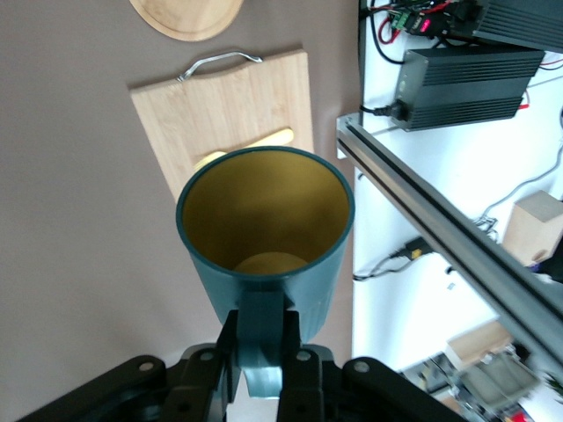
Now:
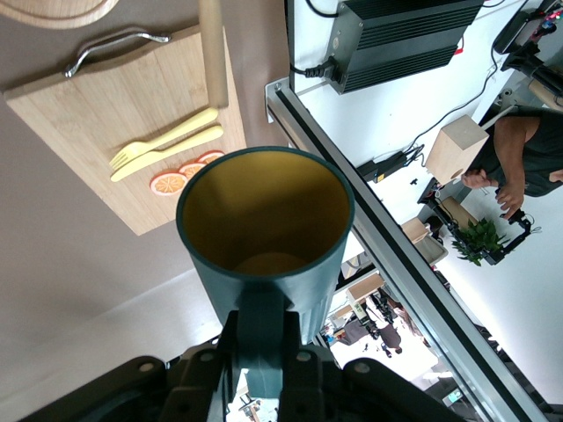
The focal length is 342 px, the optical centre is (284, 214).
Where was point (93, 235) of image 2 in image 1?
[163, 253]
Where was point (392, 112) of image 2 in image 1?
[460, 173]
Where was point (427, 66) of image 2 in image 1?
[492, 115]
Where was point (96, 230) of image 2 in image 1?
[166, 248]
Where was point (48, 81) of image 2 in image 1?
[165, 83]
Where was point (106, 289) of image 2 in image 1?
[160, 327]
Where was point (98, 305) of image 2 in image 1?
[148, 347]
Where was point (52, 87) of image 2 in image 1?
[166, 87]
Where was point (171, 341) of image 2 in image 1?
out of view
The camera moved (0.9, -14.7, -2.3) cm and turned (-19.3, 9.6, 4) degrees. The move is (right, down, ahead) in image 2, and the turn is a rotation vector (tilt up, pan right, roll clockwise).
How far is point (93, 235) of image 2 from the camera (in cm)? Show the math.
Same point in image 1: (163, 253)
Lens distortion: small
Corrected for the turn = (163, 253) rotated by (19.3, -9.6, -4) degrees = (90, 146)
Parallax in y = 146 - 235 = -89 px
Pixels from centre = 146 - 214 = -68 px
Depth = (focal length * move down - pixels from centre * move ahead) / parallax = (342 * (-14.7) - (-68) * (-2.3)) / (-89) = (-5027.4 - 156.4) / (-89) = -5183.8 / (-89) = 58.2 cm
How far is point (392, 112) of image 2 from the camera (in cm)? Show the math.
Same point in image 1: (460, 173)
Lens distortion: small
Corrected for the turn = (460, 173) rotated by (19.3, -9.6, -4) degrees = (399, 43)
Parallax in y = 43 - 112 = -69 px
Pixels from centre = 43 - 214 = -171 px
Depth = (focal length * move down - pixels from centre * move ahead) / parallax = (342 * (-14.7) - (-171) * (-2.3)) / (-69) = (-5027.4 - 393.3) / (-69) = -5420.7 / (-69) = 78.6 cm
